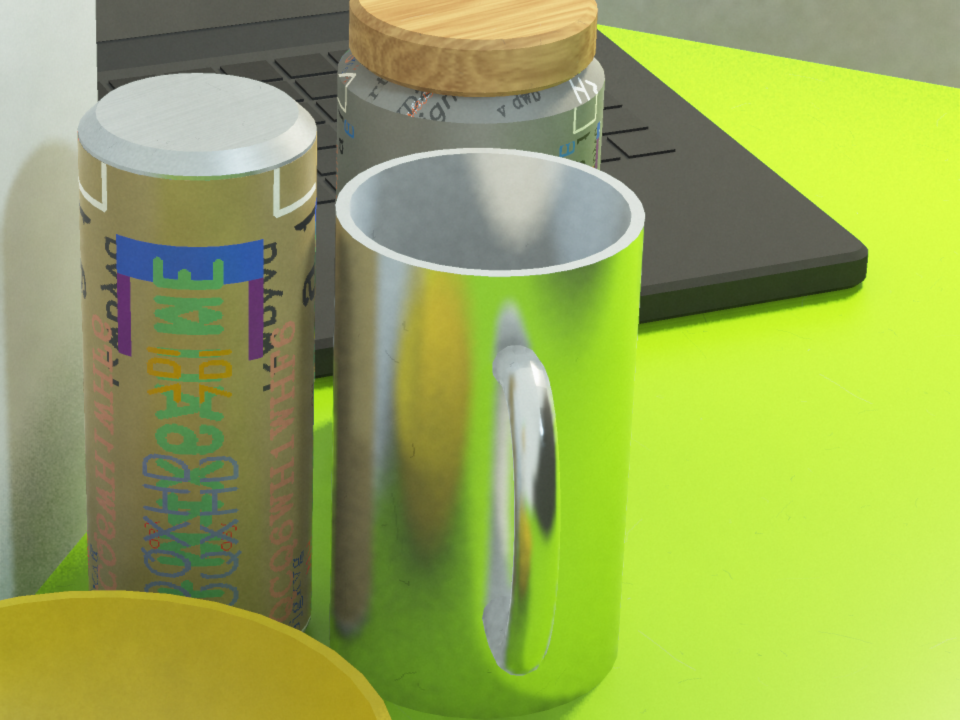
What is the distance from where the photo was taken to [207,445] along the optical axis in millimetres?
735

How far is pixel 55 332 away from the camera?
0.783m

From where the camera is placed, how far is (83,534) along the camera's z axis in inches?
32.43

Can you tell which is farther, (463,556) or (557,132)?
(557,132)

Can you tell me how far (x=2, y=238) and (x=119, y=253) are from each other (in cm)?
3.8

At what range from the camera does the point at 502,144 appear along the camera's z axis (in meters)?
0.798

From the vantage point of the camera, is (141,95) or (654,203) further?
(654,203)

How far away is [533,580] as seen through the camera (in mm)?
697

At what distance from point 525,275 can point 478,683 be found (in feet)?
0.341

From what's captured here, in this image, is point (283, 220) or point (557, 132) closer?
point (283, 220)

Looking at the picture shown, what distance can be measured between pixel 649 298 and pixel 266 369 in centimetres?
22.5

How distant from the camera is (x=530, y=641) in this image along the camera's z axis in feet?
2.323

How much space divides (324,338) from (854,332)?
6.15 inches

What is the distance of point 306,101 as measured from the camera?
1.049 metres

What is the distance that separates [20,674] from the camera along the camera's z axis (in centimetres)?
71.7

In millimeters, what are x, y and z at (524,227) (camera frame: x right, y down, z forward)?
(10, -31, 770)

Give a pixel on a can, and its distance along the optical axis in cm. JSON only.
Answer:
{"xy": [200, 341], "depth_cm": 72.3}

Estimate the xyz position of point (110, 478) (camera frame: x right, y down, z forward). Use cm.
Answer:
(-8.4, 2.7, 74.7)
